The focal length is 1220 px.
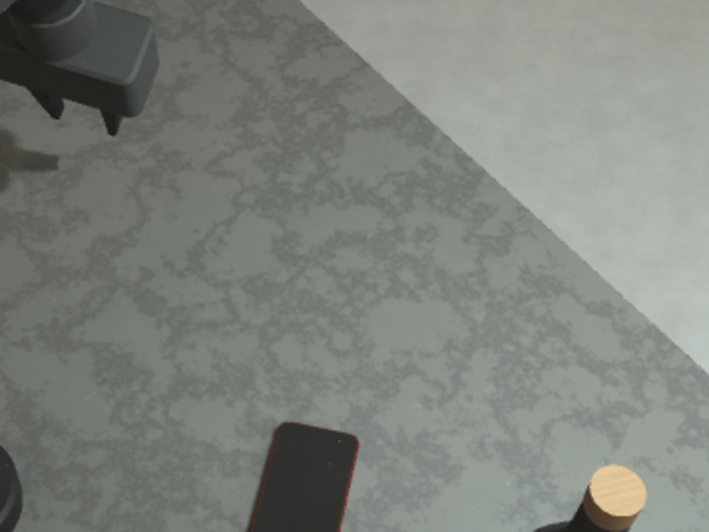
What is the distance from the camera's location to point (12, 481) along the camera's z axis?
915 millimetres

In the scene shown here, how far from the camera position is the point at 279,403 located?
1.01m

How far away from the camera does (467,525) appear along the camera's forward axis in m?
0.96

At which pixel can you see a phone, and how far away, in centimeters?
[299,509], 94.5 centimeters

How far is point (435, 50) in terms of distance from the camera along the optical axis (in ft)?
8.59

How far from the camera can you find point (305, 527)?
93.7 cm
